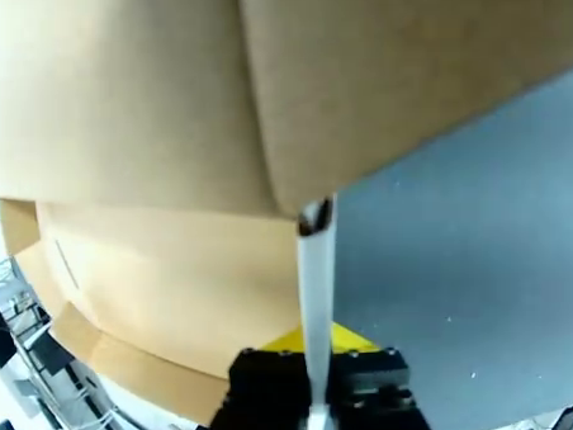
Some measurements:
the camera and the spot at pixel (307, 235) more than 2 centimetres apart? Yes.
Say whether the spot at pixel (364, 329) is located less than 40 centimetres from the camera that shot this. Yes.
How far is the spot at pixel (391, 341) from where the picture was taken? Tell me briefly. Around 14.7 centimetres.
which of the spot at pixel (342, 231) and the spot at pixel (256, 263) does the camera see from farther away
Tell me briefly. the spot at pixel (342, 231)
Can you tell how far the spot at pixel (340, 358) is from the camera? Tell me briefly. Maybe 6.8 centimetres.
